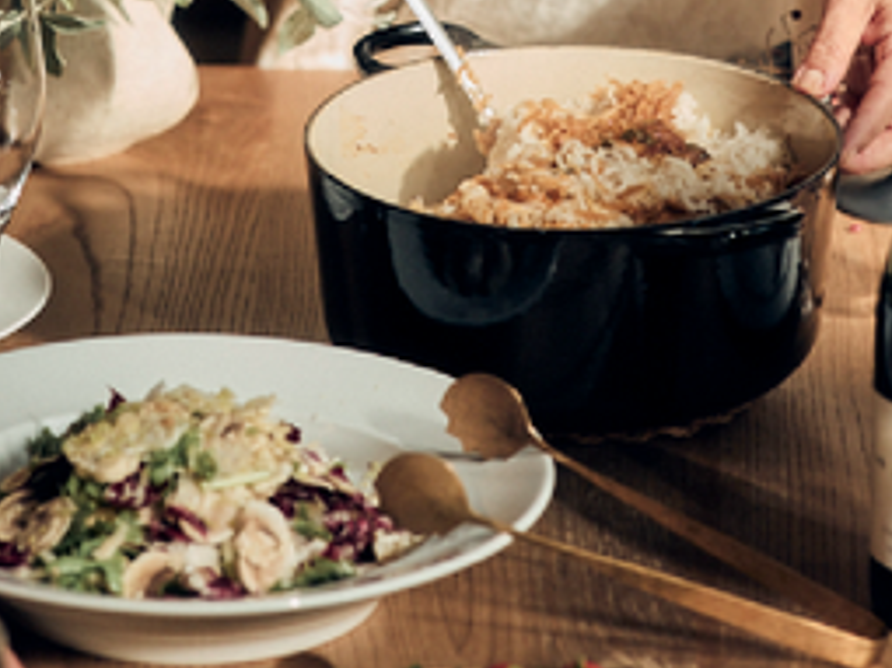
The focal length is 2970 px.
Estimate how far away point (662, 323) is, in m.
1.37
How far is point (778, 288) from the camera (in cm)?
138.8
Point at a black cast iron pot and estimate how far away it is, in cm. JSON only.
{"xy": [568, 285], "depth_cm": 135.2}
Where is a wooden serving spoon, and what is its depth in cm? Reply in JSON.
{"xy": [452, 508], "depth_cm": 127.6}
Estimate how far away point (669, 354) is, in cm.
137.5
